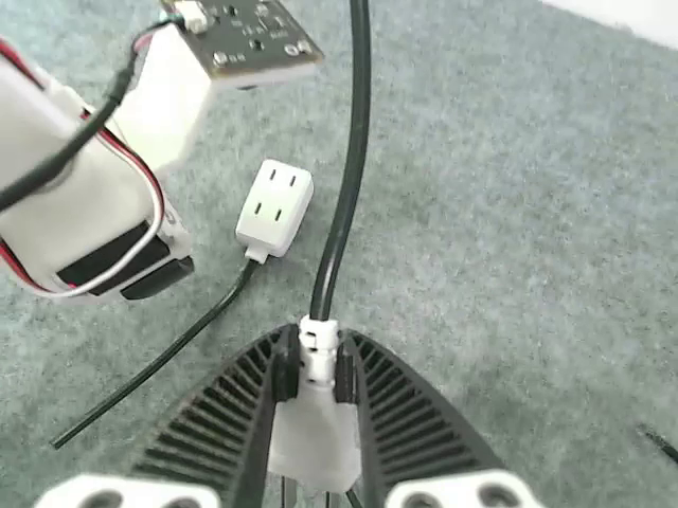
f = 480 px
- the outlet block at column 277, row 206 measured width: 3.4 cm
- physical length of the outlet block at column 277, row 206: 6.0 cm
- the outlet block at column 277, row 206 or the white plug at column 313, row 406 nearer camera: the white plug
